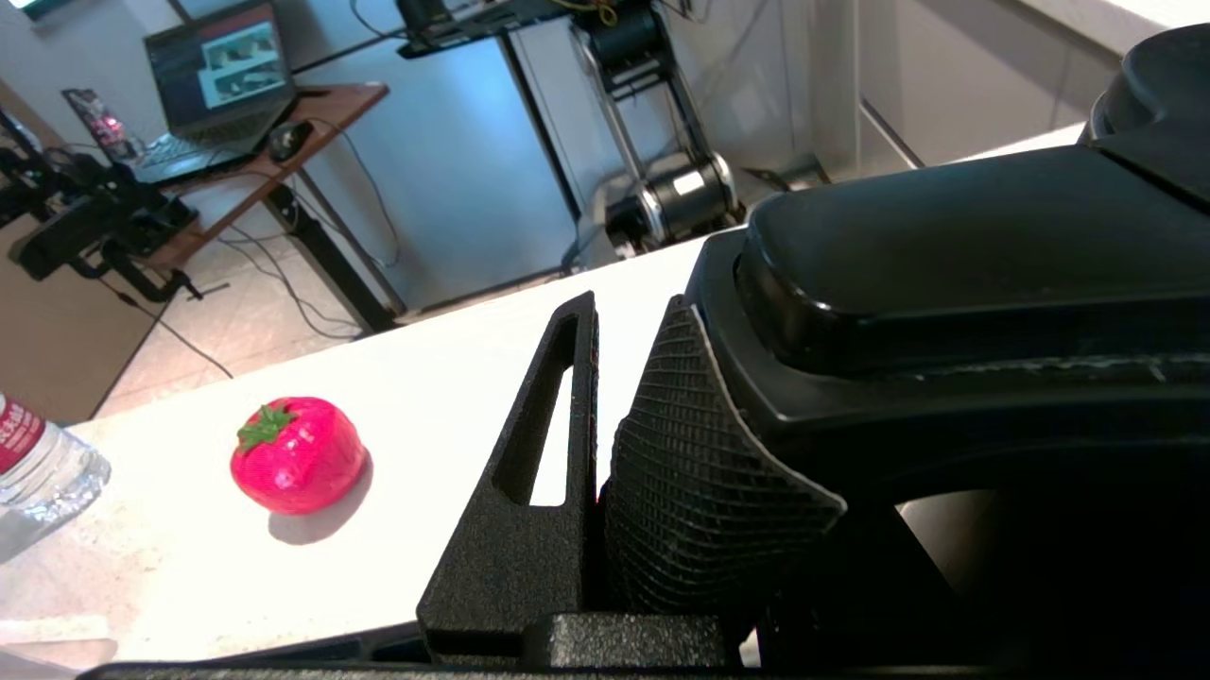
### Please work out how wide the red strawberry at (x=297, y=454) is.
8.1 centimeters

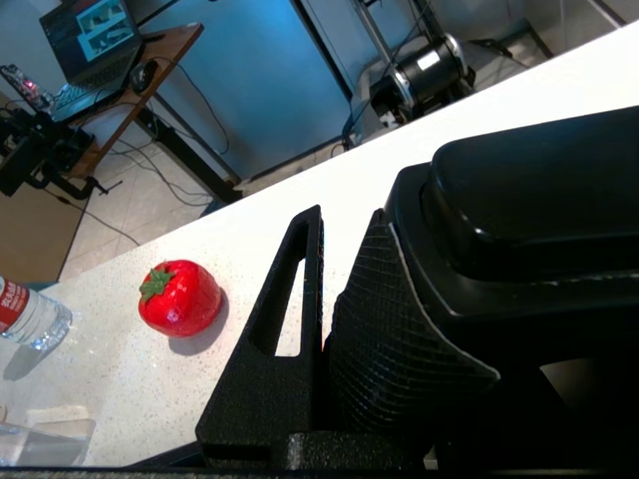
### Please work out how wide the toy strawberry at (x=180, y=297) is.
8.0 centimeters

